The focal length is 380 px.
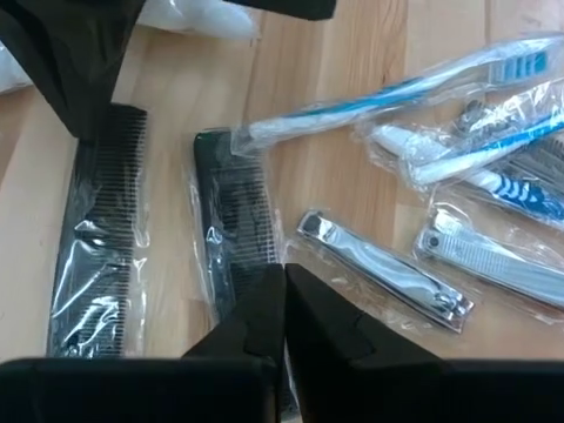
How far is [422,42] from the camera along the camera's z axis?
208 mm

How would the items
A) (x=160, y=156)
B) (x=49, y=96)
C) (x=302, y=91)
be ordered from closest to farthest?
(x=49, y=96), (x=160, y=156), (x=302, y=91)

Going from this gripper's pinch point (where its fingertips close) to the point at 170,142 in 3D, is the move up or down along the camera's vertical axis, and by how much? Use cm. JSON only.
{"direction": "up", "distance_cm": 5.2}

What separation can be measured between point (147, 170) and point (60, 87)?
47 mm

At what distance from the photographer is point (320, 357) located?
71mm

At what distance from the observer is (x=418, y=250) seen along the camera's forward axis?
174 mm

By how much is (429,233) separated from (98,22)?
6.06 inches

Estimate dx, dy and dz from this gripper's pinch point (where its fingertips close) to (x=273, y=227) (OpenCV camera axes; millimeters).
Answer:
(-6, -13, 58)

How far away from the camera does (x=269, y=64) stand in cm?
19.1

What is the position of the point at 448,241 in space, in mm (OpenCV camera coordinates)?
(74, 13, 176)

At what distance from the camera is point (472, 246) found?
17.6 cm

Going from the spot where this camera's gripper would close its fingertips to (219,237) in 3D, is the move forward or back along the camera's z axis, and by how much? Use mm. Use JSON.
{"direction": "forward", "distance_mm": 53}

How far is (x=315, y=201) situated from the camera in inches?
6.84

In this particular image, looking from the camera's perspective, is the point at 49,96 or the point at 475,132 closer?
the point at 49,96

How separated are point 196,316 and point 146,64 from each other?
0.403ft

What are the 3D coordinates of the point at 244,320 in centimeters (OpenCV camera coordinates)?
(-0.7, 2.0, 7.0)

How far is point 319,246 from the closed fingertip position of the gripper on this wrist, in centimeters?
6.0

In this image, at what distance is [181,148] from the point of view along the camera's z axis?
172 millimetres

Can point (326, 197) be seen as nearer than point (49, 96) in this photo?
No

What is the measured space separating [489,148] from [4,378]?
0.626 feet

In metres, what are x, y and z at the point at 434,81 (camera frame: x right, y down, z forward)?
(0.075, -0.064, 0.194)

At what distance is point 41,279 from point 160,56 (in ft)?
0.382

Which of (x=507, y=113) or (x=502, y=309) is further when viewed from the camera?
(x=507, y=113)

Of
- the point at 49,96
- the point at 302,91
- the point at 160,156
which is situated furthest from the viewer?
the point at 302,91

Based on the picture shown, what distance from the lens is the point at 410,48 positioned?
205 millimetres

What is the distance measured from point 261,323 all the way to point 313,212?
107 mm

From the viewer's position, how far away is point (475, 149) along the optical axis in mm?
180
